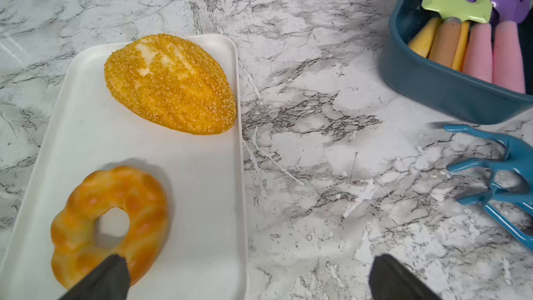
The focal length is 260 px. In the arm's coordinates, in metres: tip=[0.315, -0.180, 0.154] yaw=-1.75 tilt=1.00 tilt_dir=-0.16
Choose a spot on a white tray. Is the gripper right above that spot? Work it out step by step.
White tray: pixel (206, 204)
Where the gripper would land: (249, 274)
Offset right in the image ≈ -0.041 m
Offset up in the image ≈ 0.056 m
Image right, in the arm's axes = (cos(yaw), sin(yaw)) = (cos(-1.75), sin(-1.75)) = (-0.178, -0.984)
Image up, in the arm's axes = (-sin(yaw), cos(yaw)) = (0.984, -0.178)
Move = offset right · image right + offset up · image up = -0.041 · (-0.178, -0.984) + 0.056 · (0.984, -0.178) = (0.062, 0.030) m
New position = tip + move = (0.315, -0.180) + (0.062, 0.030) = (0.377, -0.150) m
Distance to move = √(0.062² + 0.030²) = 0.069 m
Lined up (within 0.02 m)? 0.069 ≥ 0.02, so no
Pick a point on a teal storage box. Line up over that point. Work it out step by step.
Teal storage box: pixel (445, 97)
Where the gripper would land: (249, 274)
Offset right in the image ≈ 0.198 m
Offset up in the image ≈ 0.144 m
Image right, in the arm's axes = (cos(yaw), sin(yaw)) = (cos(-1.75), sin(-1.75)) = (-0.178, -0.984)
Image up, in the arm's axes = (-sin(yaw), cos(yaw)) = (0.984, -0.178)
Move = offset right · image right + offset up · image up = 0.198 · (-0.178, -0.984) + 0.144 · (0.984, -0.178) = (0.106, -0.220) m
New position = tip + move = (0.315, -0.180) + (0.106, -0.220) = (0.421, -0.400) m
Distance to move = √(0.106² + (-0.220)²) = 0.244 m
Lined up already (within 0.02 m)? 0.244 ≥ 0.02, so no
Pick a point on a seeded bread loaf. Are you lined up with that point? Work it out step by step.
Seeded bread loaf: pixel (170, 85)
Where the gripper would land: (249, 274)
Offset right in the image ≈ -0.075 m
Offset up in the image ≈ 0.153 m
Image right, in the arm's axes = (cos(yaw), sin(yaw)) = (cos(-1.75), sin(-1.75)) = (-0.178, -0.984)
Image up, in the arm's axes = (-sin(yaw), cos(yaw)) = (0.984, -0.178)
Move = offset right · image right + offset up · image up = -0.075 · (-0.178, -0.984) + 0.153 · (0.984, -0.178) = (0.164, 0.047) m
New position = tip + move = (0.315, -0.180) + (0.164, 0.047) = (0.479, -0.133) m
Distance to move = √(0.164² + 0.047²) = 0.171 m
Lined up (within 0.02 m)? 0.171 ≥ 0.02, so no
